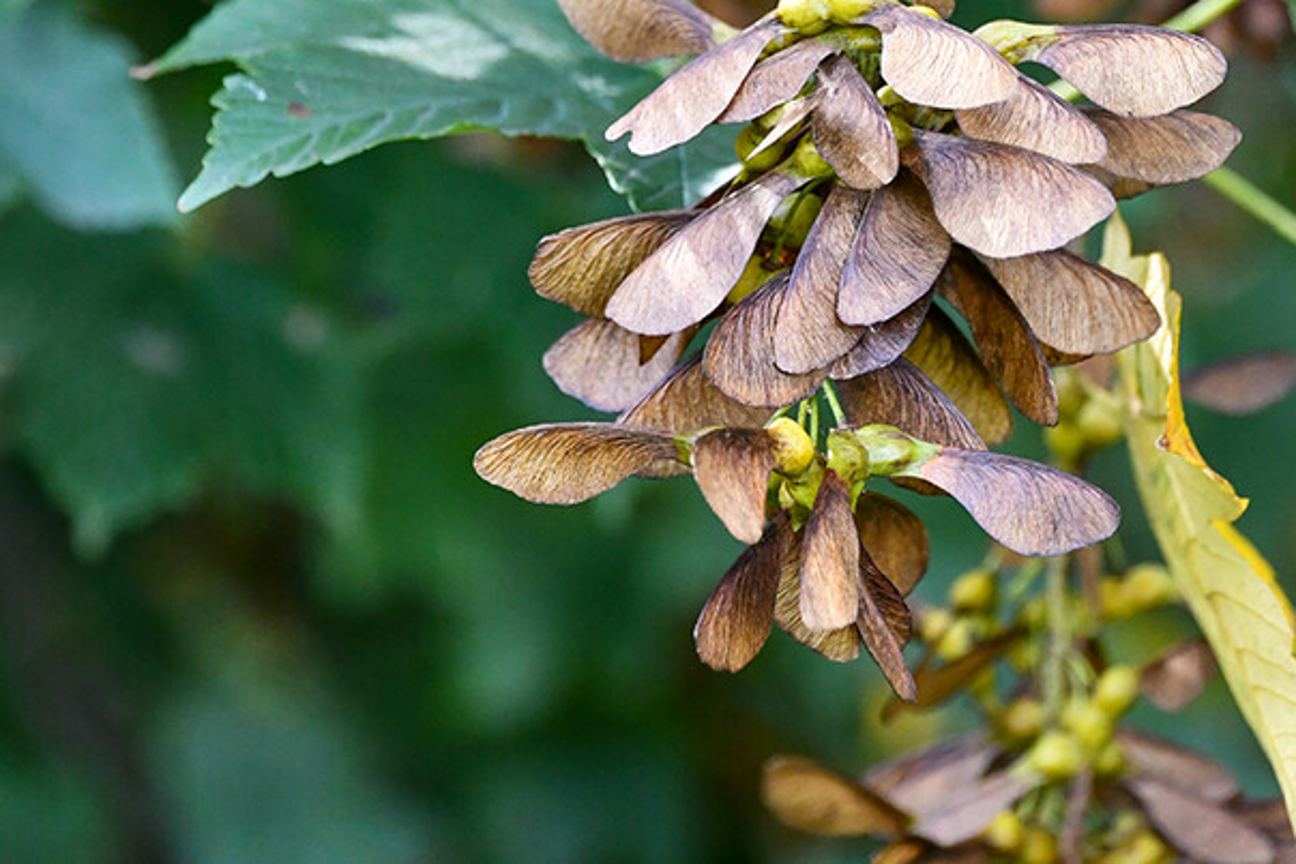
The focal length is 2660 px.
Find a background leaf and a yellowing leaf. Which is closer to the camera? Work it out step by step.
Background leaf: at (395, 69), depth ~ 38.5 cm
Yellowing leaf: at (1232, 586), depth ~ 33.2 cm
Depths: 33.2 < 38.5
Answer: yellowing leaf
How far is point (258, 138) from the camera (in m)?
0.36
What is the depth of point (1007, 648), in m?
0.38
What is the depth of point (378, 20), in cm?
40.1
